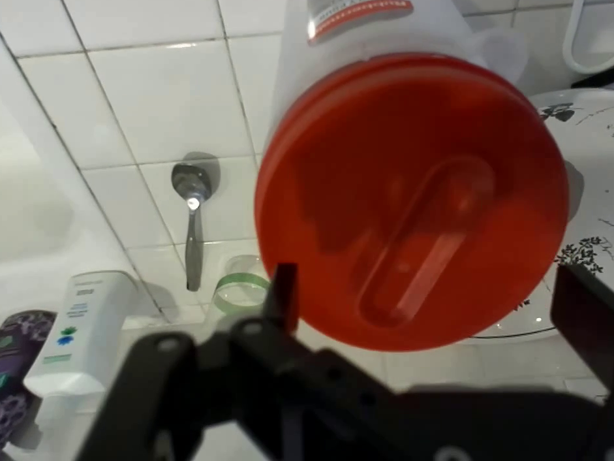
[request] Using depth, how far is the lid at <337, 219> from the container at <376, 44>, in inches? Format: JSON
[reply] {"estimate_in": 2.6}
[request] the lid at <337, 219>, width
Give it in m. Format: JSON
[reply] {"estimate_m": 0.112}
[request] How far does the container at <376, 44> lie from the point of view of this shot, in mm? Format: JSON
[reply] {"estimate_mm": 175}
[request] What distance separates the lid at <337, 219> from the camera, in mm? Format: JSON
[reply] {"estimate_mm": 170}
